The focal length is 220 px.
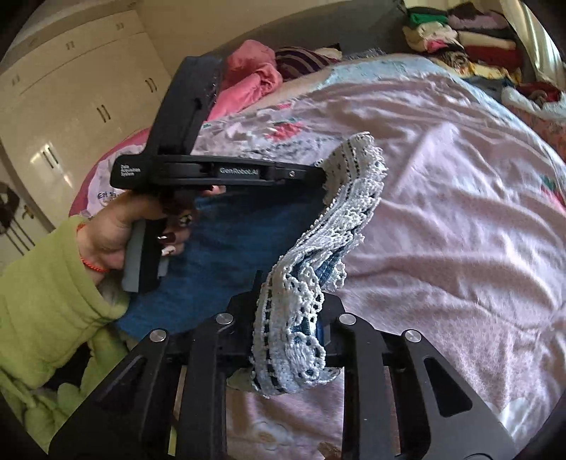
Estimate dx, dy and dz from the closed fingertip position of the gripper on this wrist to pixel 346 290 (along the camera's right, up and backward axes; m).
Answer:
(0.042, -0.007, -0.010)

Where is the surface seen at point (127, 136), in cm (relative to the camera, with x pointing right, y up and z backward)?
(-174.3, 100.9, -183.3)

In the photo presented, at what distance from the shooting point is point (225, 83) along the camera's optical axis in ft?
3.780

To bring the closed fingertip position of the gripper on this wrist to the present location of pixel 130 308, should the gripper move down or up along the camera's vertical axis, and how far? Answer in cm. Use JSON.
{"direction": "down", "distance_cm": 6.4}

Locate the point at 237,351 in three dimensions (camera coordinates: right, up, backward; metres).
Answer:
(-0.016, -0.045, -0.068)

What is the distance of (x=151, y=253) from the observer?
0.536ft

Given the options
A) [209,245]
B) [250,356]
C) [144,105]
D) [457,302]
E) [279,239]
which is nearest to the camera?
[250,356]

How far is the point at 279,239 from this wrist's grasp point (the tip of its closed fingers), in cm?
6.5

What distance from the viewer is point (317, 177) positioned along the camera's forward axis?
193mm

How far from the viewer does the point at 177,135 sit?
127 mm

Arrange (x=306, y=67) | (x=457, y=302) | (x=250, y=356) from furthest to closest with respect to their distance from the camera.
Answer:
1. (x=306, y=67)
2. (x=457, y=302)
3. (x=250, y=356)

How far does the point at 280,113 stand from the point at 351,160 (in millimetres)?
395

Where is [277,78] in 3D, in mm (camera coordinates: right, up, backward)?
(-27, 791, -979)

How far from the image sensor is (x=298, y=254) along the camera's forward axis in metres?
0.098

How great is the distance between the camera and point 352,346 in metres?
0.064

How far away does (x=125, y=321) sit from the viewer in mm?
192

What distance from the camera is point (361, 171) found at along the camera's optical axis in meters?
0.152

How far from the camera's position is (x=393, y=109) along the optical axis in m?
0.287

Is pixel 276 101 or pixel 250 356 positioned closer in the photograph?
pixel 250 356

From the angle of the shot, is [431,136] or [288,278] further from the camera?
[431,136]

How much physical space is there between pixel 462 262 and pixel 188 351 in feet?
0.535

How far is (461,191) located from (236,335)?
0.662 ft

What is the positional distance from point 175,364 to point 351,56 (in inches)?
77.15

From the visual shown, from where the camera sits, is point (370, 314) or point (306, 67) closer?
point (370, 314)

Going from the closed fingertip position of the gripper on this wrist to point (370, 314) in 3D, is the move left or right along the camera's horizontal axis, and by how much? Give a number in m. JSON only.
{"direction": "right", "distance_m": 0.055}

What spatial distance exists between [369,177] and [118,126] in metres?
2.660

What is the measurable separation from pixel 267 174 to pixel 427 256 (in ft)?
0.414
